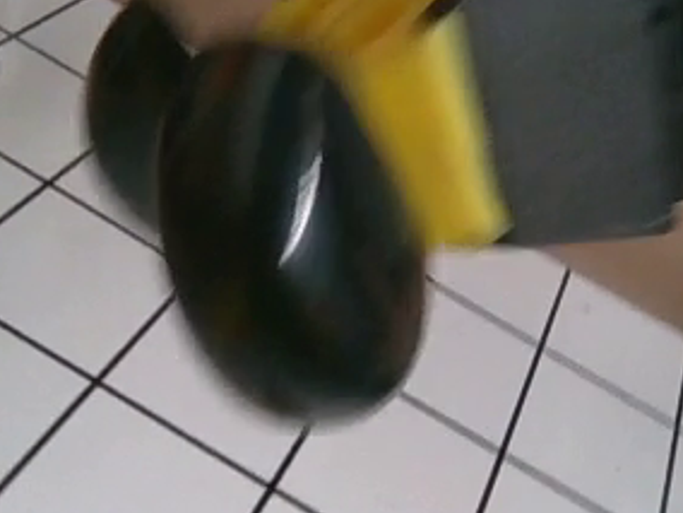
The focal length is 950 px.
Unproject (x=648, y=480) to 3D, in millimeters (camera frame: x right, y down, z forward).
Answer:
(181, 132, 553)

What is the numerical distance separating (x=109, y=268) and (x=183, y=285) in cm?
44.1

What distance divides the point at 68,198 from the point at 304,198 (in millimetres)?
480

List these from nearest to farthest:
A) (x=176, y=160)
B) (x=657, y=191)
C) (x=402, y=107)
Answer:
(x=176, y=160)
(x=402, y=107)
(x=657, y=191)

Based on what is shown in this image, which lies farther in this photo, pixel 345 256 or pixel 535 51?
pixel 535 51

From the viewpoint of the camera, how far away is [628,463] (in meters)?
0.557

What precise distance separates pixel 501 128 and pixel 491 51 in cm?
1.1

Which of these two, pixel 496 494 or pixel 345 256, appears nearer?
pixel 345 256

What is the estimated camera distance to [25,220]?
0.524m

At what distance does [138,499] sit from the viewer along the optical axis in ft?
1.411

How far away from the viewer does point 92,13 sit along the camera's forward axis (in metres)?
0.686

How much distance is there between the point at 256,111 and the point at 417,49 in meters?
0.033

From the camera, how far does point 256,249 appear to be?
92mm

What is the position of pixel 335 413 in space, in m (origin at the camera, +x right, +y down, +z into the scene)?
(-0.001, 0.017, 0.102)

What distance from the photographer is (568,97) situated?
5.26 inches

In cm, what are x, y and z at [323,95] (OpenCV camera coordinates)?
(-0.2, -1.7, 10.0)

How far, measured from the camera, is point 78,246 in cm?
52.5

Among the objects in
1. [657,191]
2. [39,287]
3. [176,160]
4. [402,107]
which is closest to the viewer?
[176,160]

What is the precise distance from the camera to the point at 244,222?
92 mm

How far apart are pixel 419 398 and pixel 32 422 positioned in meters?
0.210

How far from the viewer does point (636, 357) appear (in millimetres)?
629

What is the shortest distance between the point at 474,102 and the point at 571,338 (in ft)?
1.694
